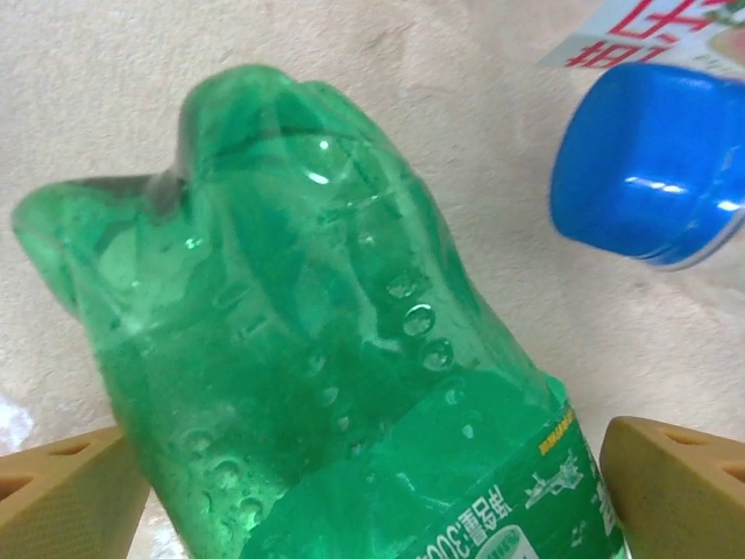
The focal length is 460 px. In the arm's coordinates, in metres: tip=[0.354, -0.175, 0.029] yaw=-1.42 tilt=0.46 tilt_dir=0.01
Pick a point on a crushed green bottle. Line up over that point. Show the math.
Crushed green bottle: pixel (316, 386)
Spot straight below the gripper: (371, 442)
Offset right in the image ≈ -0.011 m
Offset up in the image ≈ 0.017 m
Image right, in the arm's axes = (cos(yaw), sin(yaw)) = (cos(-1.42), sin(-1.42)) = (0.150, -0.989)
Image up, in the arm's axes = (-sin(yaw), cos(yaw)) = (0.989, 0.150)
Move = offset right · image right + offset up · image up = -0.011 · (0.150, -0.989) + 0.017 · (0.989, 0.150) = (0.015, 0.013) m
New position = tip + move = (0.354, -0.175) + (0.015, 0.013) = (0.369, -0.162) m
Distance to move = √(0.015² + 0.013²) = 0.01985 m
Lined up before moving (within 0.02 m)? 0.01985 < 0.02, so yes
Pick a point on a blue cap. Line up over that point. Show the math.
Blue cap: pixel (652, 163)
Spot straight below the gripper: (371, 442)
Offset right in the image ≈ 0.037 m
Offset up in the image ≈ 0.050 m
Image right, in the arm's axes = (cos(yaw), sin(yaw)) = (cos(-1.42), sin(-1.42)) = (0.150, -0.989)
Image up, in the arm's axes = (-sin(yaw), cos(yaw)) = (0.989, 0.150)
Move = offset right · image right + offset up · image up = 0.037 · (0.150, -0.989) + 0.050 · (0.989, 0.150) = (0.055, -0.029) m
New position = tip + move = (0.354, -0.175) + (0.055, -0.029) = (0.409, -0.204) m
Distance to move = √(0.055² + (-0.029)²) = 0.062 m
Lined up before moving (within 0.02 m)? 0.062 ≥ 0.02, so no
